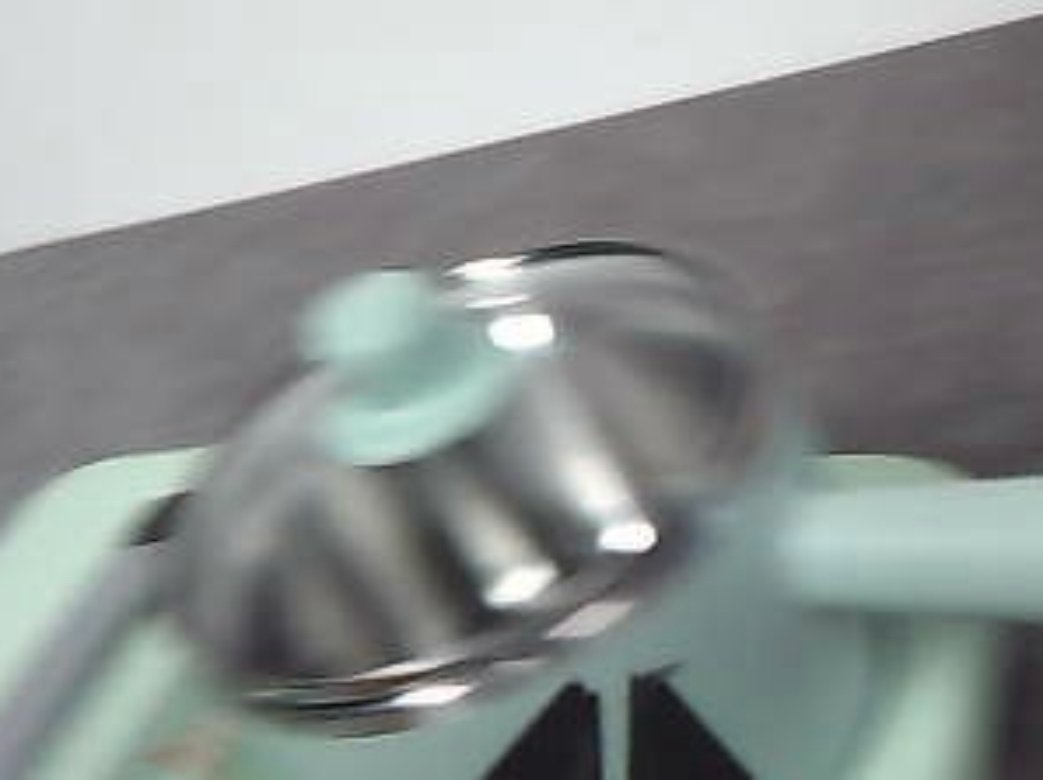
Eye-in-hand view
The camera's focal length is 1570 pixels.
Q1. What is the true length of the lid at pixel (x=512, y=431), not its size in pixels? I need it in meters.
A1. 0.147

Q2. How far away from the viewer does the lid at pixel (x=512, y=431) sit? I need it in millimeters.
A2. 355

